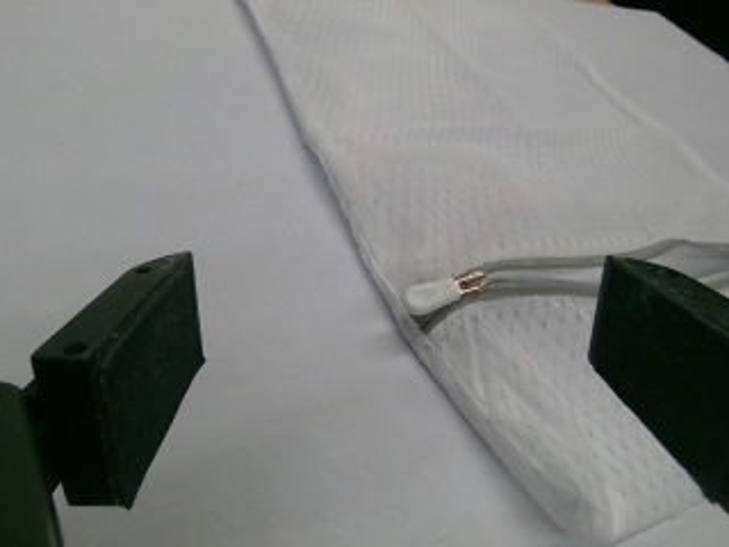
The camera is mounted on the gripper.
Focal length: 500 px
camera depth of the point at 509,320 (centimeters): 19.8
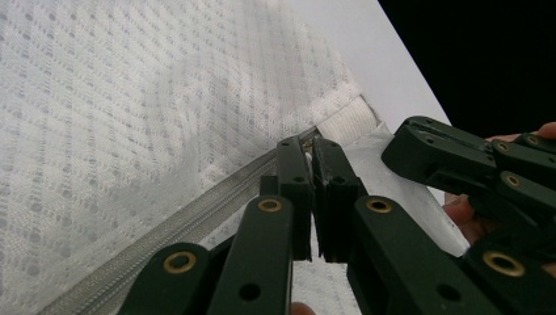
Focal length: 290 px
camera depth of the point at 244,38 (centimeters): 16.9
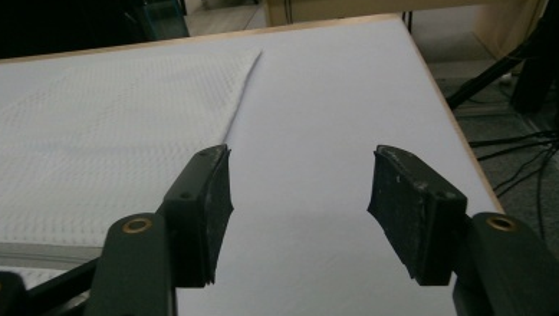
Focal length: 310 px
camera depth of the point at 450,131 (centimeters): 21.8
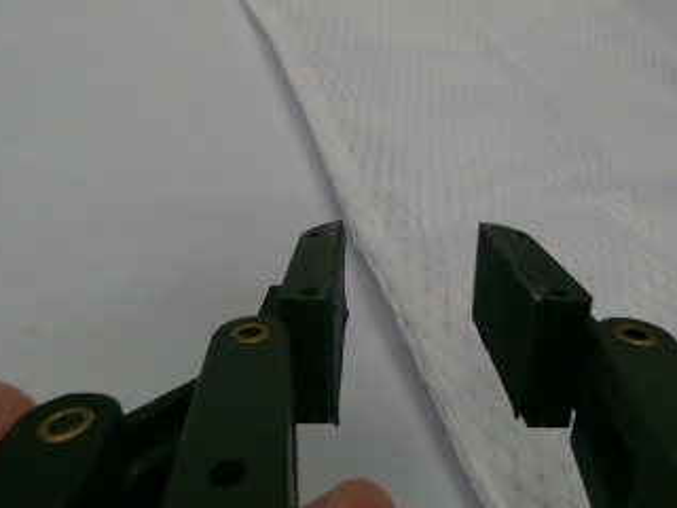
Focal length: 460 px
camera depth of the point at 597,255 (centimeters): 18.9
